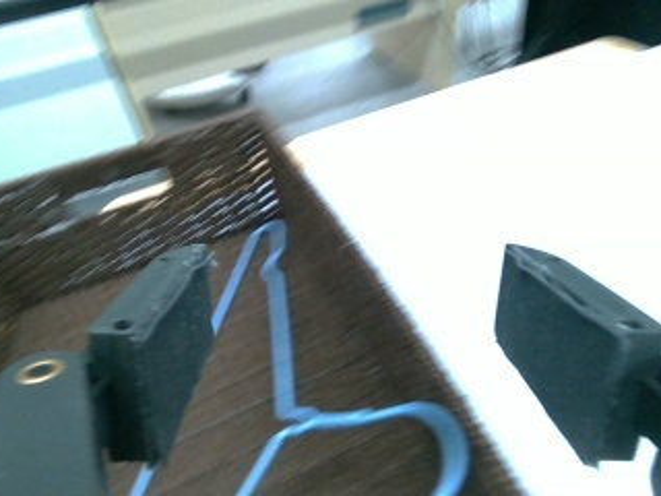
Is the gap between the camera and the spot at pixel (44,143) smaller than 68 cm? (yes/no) No
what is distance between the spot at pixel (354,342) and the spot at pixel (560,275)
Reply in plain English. About 25.8 cm, straight-line.
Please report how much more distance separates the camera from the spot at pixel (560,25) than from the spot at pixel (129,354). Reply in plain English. About 120.0 cm.
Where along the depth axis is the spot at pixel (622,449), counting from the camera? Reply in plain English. About 7.4 cm.
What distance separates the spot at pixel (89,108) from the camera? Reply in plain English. Somewhere near 125.8 cm.
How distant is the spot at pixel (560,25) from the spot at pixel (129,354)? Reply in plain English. About 151.1 cm apart.
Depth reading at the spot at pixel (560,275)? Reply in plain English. The depth is 8.6 cm.
